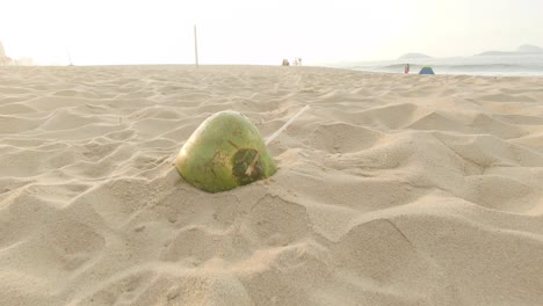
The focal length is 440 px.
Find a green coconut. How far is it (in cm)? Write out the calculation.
Position in the image: (224, 154)
Endpoints: (175, 162), (265, 147)
Span in pixels = √((265 - 175)² + (162 - 147)²) = 91 px
Real span ≈ 17.0 cm
Depth = focal length × real span / span in pixels = 440 × 17.0 / 91 = 82.2 cm
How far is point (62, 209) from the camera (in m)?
0.760
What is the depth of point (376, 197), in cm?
79.7
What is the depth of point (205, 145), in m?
0.825
